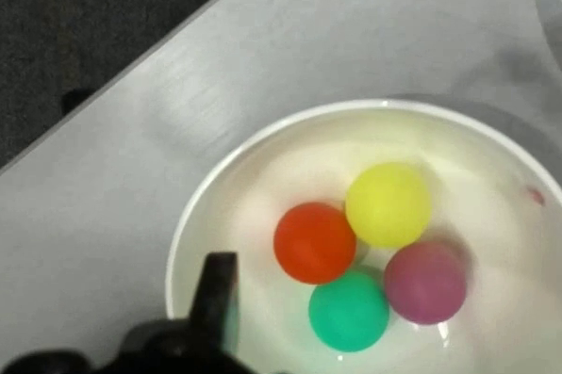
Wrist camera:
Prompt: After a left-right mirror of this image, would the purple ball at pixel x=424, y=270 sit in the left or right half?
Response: left

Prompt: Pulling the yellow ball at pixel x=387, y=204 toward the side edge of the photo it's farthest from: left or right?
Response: left

